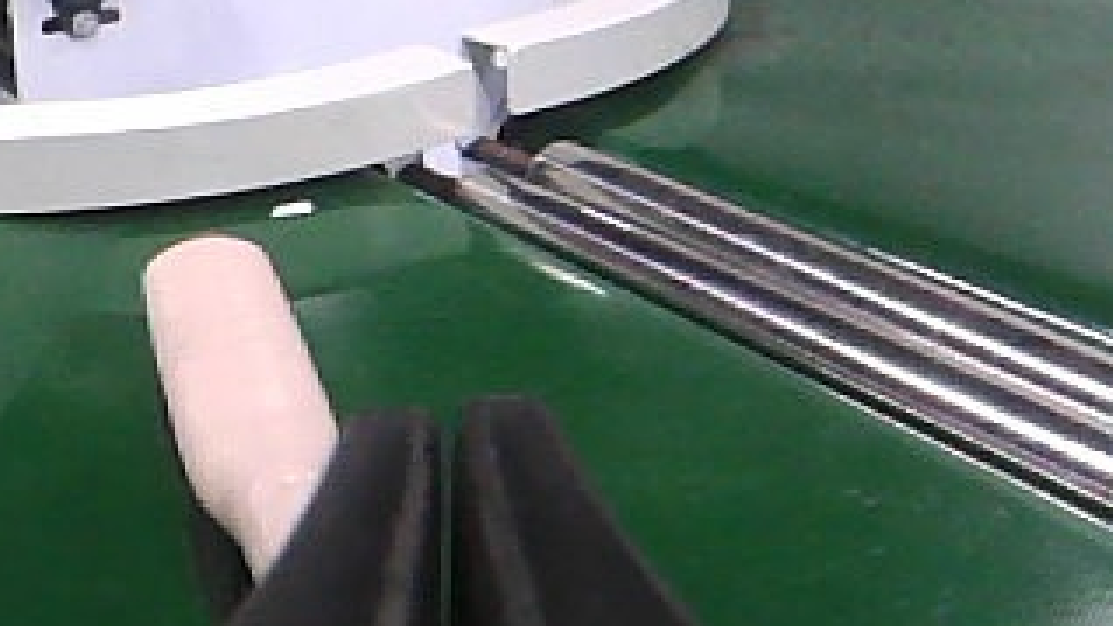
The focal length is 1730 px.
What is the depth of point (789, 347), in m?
0.568
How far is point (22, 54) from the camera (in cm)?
118.7
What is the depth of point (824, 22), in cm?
93.6
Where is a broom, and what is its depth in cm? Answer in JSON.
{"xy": [232, 344], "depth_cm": 45.1}
